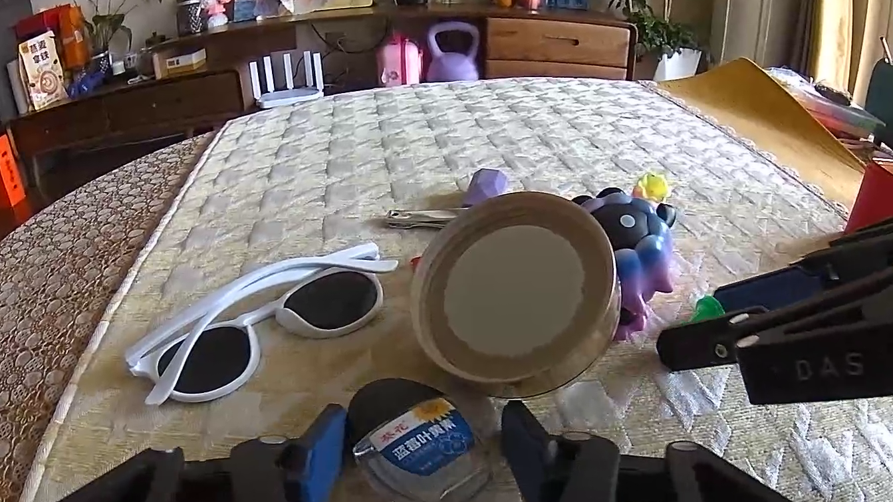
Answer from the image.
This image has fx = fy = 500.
Query: Moving the white sunglasses which way, left or right, would make it more off-centre in the picture?
Result: Left.
Query: If a vertical crop line were drawn between the purple toy and the white sunglasses, which side, left or right, should you keep to retain the white sunglasses?
Result: Left.
Query: Which side of the purple toy would you tap to send it toward the middle of the picture, left or right?
Result: Right.
